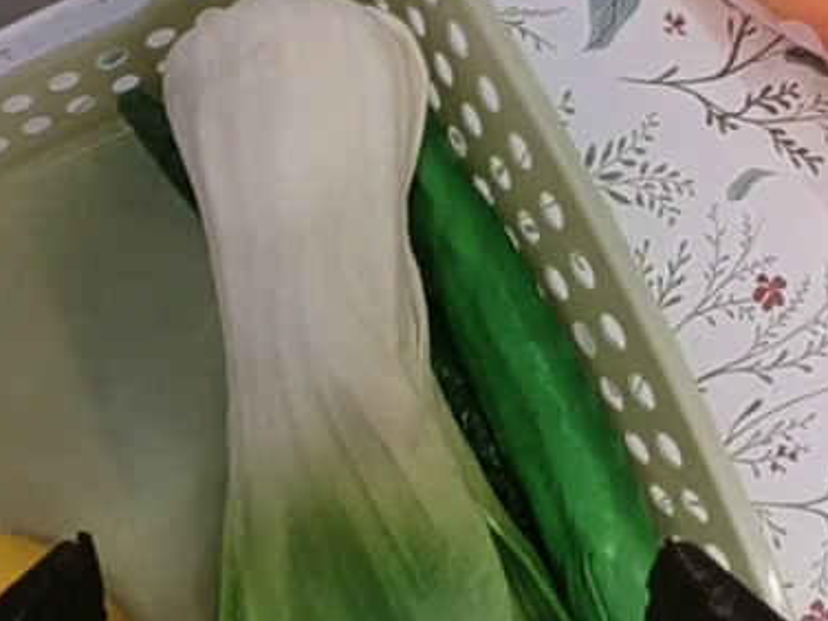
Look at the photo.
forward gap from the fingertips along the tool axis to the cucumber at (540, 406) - 6.9 cm
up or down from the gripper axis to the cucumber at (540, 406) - down
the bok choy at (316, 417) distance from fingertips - 5.4 cm
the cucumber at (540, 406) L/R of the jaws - right
